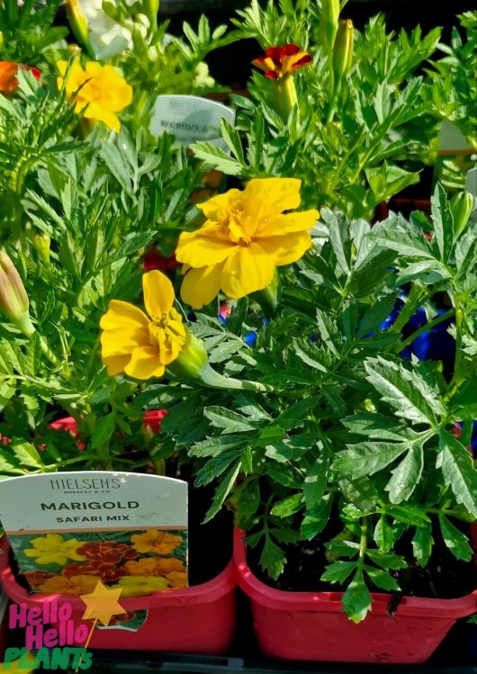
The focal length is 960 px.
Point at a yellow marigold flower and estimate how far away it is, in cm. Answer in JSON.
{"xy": [244, 239], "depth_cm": 36.8}
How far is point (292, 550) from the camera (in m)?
0.464
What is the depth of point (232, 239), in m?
0.366
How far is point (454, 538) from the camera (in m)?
0.384
